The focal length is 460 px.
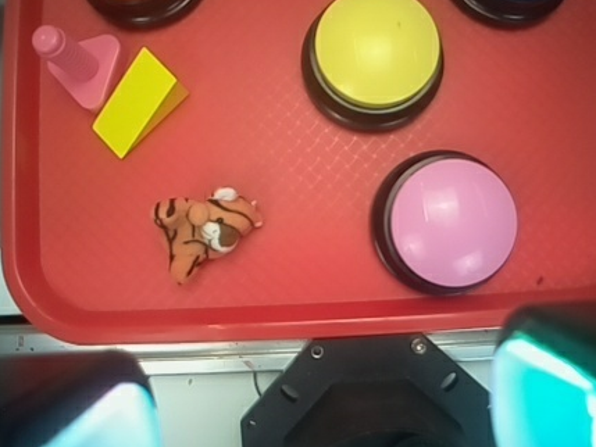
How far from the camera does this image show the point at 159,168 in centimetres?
29.7

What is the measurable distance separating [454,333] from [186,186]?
0.639ft

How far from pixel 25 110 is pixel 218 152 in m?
0.13

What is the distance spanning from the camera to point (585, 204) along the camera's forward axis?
0.28 m

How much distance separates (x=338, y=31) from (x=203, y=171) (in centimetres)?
12.0

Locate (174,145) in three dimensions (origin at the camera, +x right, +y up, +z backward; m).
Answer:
(-0.079, 0.050, -0.297)

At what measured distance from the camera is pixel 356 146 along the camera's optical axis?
11.54 inches

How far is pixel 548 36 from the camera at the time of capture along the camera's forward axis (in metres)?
0.29

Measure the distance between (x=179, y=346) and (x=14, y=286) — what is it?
4.23 inches

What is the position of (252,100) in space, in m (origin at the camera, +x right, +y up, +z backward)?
(-0.030, 0.079, -0.297)

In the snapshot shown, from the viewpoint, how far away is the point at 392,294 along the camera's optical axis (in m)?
0.29

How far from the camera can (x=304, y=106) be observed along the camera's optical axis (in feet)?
0.97

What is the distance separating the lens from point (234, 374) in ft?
0.97

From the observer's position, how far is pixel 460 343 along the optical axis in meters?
0.28

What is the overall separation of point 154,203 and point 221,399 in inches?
5.17

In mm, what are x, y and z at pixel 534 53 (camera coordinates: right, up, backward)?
(156, 113, -286)

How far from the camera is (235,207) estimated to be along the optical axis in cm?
27.1

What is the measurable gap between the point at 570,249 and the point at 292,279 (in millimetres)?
182
